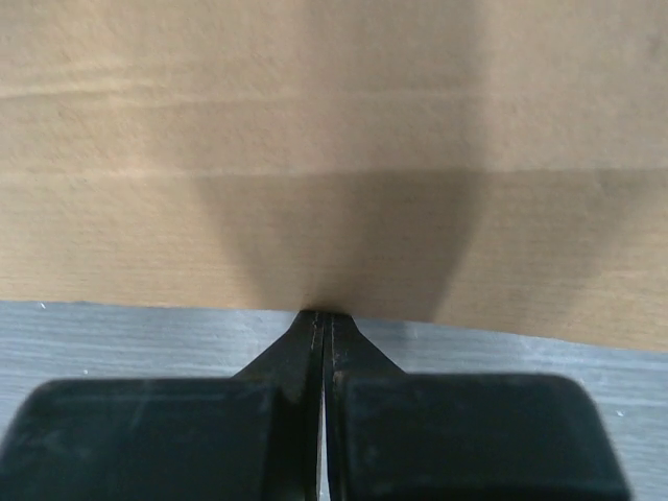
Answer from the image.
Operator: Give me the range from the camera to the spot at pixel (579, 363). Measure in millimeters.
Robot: approx. 136mm
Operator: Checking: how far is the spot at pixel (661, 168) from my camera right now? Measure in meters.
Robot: approx. 0.093m
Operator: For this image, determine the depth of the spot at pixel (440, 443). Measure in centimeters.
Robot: approx. 3.1cm
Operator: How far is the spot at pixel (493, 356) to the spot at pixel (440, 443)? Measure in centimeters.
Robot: approx. 12.3cm
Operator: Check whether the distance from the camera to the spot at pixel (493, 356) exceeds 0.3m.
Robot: nope
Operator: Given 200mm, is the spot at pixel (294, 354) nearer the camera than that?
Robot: yep
